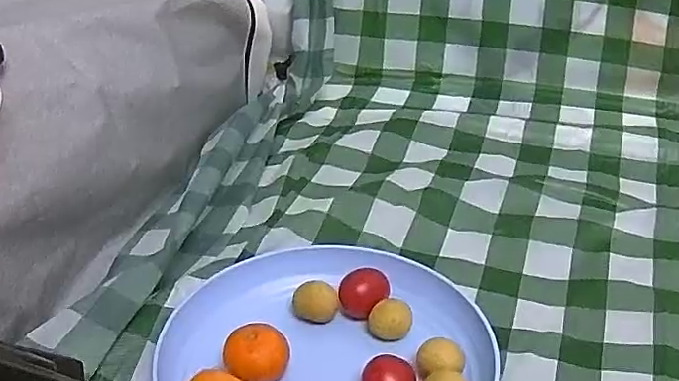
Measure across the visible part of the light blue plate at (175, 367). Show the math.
Real span ≈ 19.3 cm
Edges: (151, 367), (499, 378)
Span in the image = √((499 − 151)² + (378 − 367)²) = 348 px
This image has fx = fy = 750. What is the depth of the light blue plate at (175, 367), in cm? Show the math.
Depth = focal length × real span / span in the image = 750 × 19.3 / 348 = 41.6 cm
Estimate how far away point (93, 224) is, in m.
0.464
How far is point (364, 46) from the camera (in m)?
0.712
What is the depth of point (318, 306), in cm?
44.7
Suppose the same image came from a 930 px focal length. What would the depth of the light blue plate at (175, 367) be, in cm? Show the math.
Depth = focal length × real span / span in the image = 930 × 19.3 / 348 = 51.6 cm
